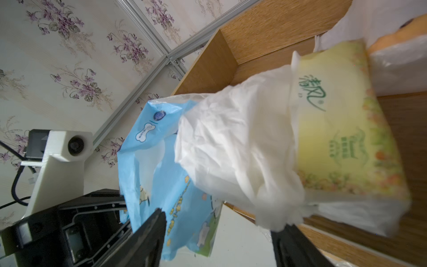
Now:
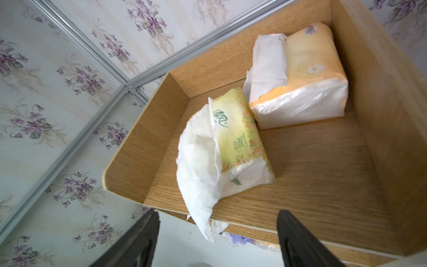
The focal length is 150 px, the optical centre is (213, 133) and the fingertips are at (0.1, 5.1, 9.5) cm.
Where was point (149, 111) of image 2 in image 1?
[195, 72]
